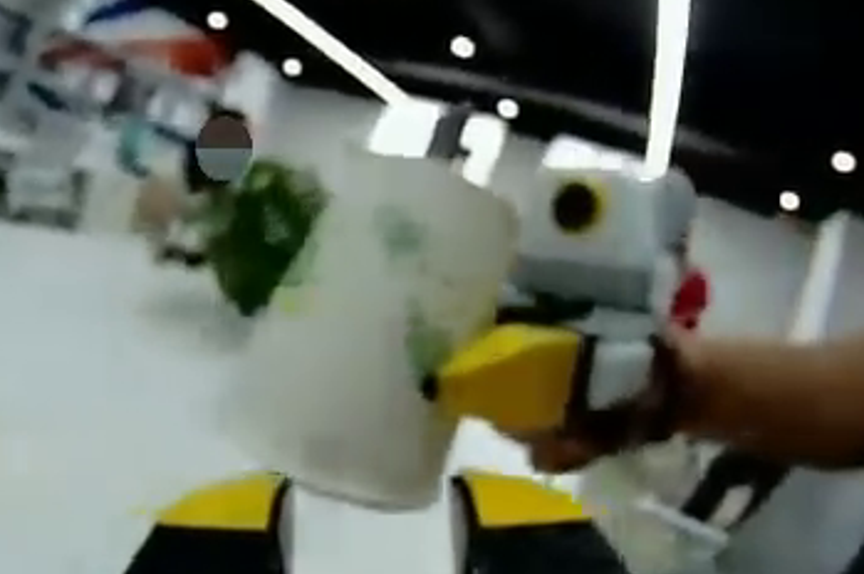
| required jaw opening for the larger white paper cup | 5 cm |
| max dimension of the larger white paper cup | 9 cm |
